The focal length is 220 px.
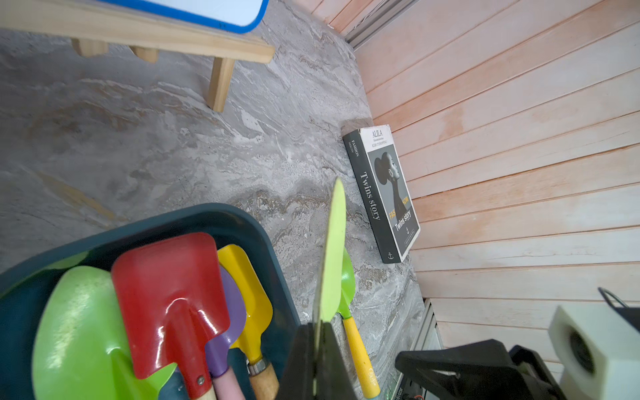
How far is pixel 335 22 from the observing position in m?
0.555

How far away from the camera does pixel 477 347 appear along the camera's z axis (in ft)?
0.568

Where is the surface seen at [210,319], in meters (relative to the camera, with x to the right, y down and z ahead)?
(-0.087, 0.090, 0.188)

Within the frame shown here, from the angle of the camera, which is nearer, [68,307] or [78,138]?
[68,307]

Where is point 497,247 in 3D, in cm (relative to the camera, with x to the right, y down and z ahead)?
(45.2, 10.0, 55.2)

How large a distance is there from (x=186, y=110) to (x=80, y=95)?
0.077 meters

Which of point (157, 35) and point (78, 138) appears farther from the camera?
point (78, 138)

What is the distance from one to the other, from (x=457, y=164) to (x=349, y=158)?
0.304 metres

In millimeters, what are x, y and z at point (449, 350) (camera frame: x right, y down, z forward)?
(106, 106, 174)

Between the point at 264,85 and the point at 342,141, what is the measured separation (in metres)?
0.193

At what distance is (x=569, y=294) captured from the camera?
1.631 feet

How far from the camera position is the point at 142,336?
0.508ft

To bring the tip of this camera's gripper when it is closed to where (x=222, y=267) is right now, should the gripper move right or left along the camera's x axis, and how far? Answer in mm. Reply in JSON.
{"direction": "left", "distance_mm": 81}

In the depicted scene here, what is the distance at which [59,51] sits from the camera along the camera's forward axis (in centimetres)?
16.6

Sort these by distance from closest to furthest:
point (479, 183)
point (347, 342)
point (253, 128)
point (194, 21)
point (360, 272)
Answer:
1. point (194, 21)
2. point (253, 128)
3. point (347, 342)
4. point (360, 272)
5. point (479, 183)

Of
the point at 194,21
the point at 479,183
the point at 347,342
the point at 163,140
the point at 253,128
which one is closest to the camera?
the point at 194,21

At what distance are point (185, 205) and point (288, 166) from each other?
0.496 ft

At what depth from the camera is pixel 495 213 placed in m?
0.540

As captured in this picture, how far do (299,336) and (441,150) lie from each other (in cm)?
61.8

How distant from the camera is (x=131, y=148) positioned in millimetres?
188

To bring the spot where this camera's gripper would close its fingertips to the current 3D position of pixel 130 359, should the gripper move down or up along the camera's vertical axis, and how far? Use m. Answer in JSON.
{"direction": "down", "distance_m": 0.052}

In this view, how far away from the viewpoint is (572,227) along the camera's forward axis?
0.471 metres

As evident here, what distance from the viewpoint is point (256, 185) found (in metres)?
0.277

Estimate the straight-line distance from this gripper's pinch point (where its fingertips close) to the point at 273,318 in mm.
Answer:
134

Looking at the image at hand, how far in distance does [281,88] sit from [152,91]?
184mm

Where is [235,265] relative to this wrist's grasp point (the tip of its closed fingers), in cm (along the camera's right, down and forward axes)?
(-7.2, 0.1, 10.9)

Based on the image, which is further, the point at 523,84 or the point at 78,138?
the point at 523,84
